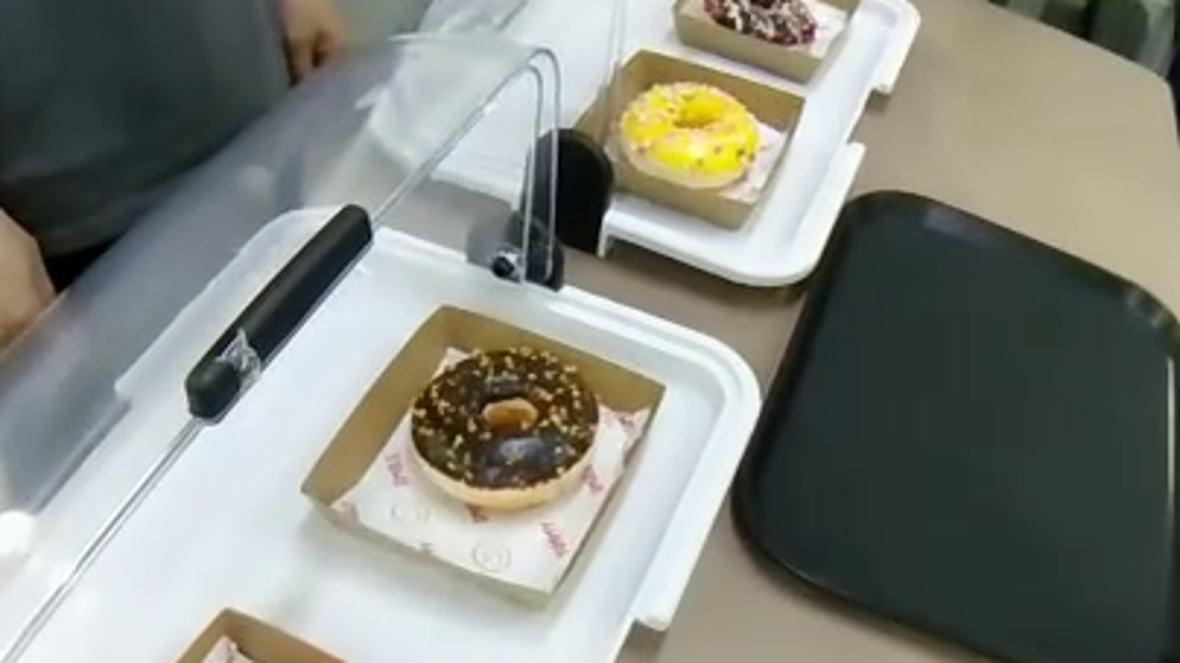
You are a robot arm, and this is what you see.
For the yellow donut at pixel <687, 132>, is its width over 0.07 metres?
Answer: yes
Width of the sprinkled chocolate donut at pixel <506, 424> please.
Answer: roughly 0.090 metres
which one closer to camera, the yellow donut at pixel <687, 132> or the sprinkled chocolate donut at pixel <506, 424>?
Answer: the sprinkled chocolate donut
